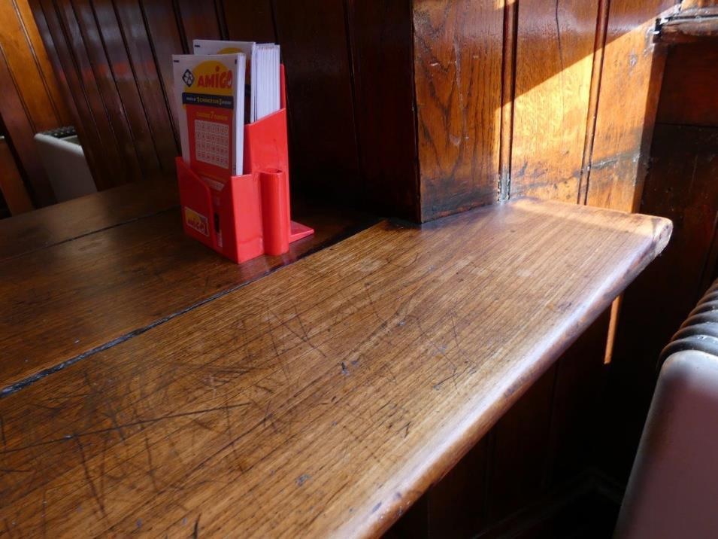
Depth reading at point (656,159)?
84.9 centimetres
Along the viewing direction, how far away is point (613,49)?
73.8 centimetres
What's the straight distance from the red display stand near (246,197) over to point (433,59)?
21.3 centimetres
